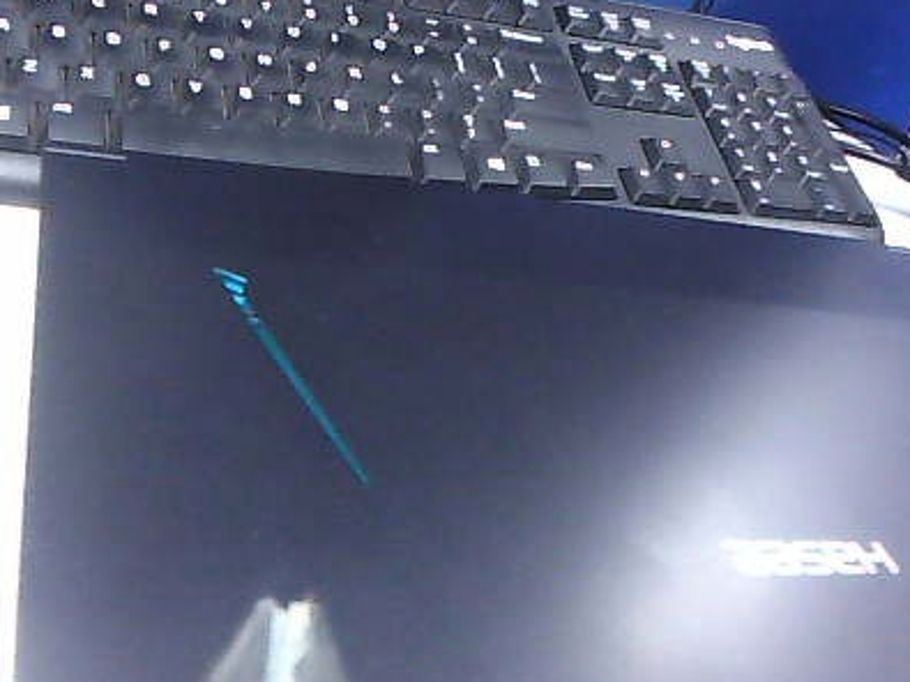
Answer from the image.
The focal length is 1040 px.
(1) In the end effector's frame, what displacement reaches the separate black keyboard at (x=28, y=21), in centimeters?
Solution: It's 12.1 cm to the left, 4.6 cm down and 28.8 cm forward in the gripper's frame.
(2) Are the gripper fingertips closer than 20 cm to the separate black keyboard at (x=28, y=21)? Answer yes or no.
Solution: no
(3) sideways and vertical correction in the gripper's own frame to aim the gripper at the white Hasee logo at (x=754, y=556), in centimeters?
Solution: To line the gripper up with the white Hasee logo at (x=754, y=556) in its own frame, it should move 9.4 cm to the right and 11.4 cm down.
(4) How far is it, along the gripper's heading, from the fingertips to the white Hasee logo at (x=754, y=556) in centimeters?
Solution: Still 11.1 cm.
